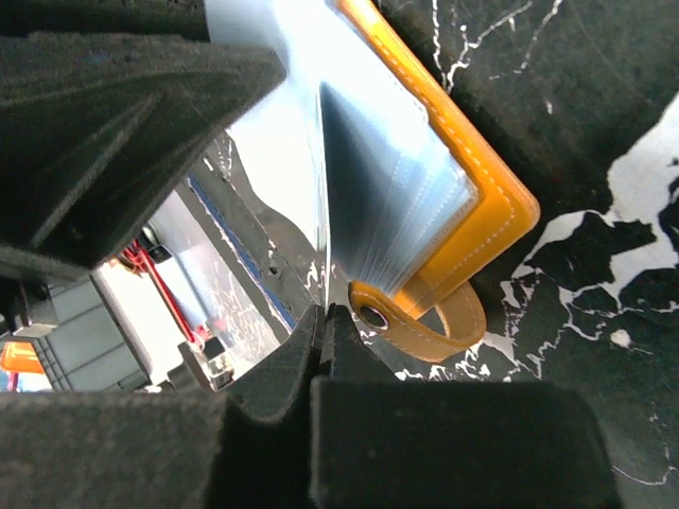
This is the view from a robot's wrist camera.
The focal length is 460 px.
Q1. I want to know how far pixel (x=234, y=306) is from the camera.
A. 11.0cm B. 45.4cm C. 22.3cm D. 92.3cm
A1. B

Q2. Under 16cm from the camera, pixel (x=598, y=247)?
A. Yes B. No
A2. A

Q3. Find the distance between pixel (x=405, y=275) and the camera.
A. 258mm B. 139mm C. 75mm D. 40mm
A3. B

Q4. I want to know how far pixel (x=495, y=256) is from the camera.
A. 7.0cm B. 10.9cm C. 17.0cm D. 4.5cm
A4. B

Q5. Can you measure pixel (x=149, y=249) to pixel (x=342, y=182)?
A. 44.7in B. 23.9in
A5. B

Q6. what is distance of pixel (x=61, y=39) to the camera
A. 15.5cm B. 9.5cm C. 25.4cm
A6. B

